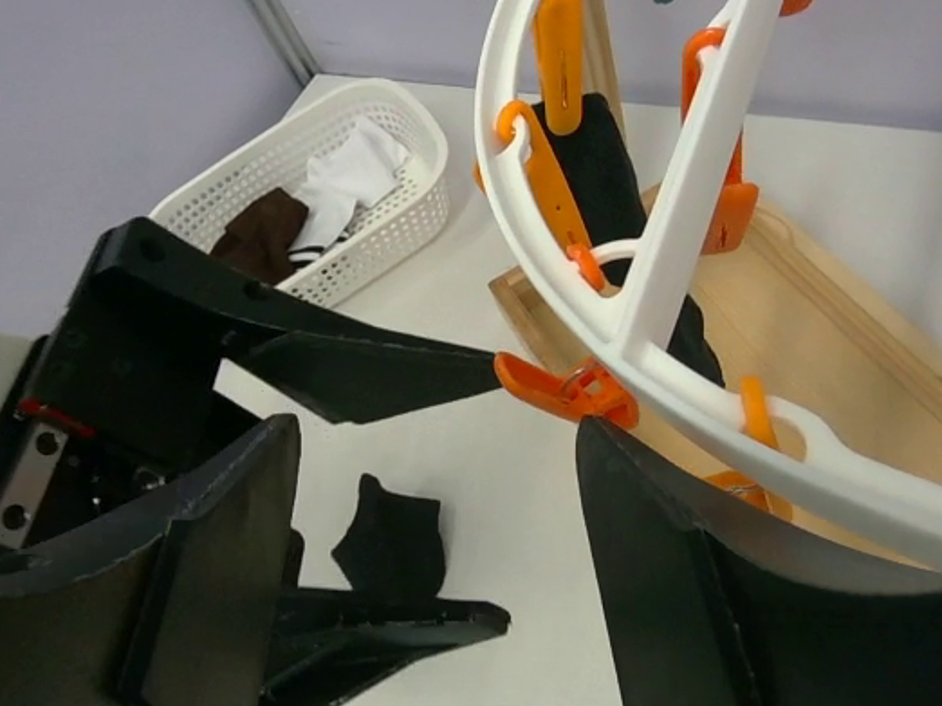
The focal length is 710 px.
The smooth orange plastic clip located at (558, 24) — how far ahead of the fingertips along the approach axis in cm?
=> 16.6 cm
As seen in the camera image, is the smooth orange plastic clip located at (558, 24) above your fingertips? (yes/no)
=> yes
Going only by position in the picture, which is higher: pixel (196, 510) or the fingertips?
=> the fingertips
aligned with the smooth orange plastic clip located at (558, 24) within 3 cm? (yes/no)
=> no
